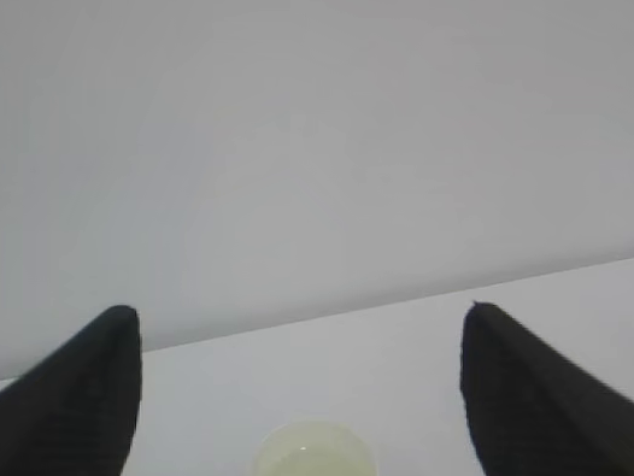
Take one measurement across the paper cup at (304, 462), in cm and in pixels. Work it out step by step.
Real span ~ 6.5 cm
Endpoints: (254, 462), (374, 462)
Span in pixels = 374 - 254 = 120 px
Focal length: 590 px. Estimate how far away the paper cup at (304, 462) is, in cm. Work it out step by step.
Depth = focal length * real span / span in pixels = 590 * 6.5 / 120 = 32.0 cm
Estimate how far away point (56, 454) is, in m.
0.08
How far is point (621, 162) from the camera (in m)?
0.59
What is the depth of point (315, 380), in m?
0.49
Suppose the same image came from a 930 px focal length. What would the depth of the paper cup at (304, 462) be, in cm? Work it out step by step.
Depth = focal length * real span / span in pixels = 930 * 6.5 / 120 = 50.4 cm
